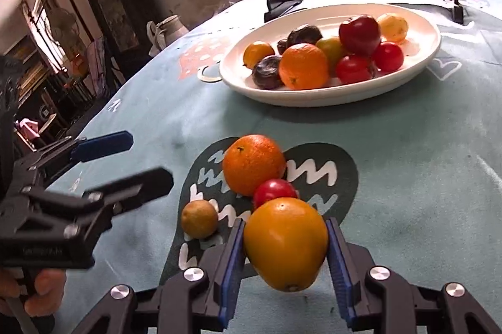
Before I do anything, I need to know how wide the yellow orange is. 3.6 cm
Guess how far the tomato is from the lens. 15.1 cm
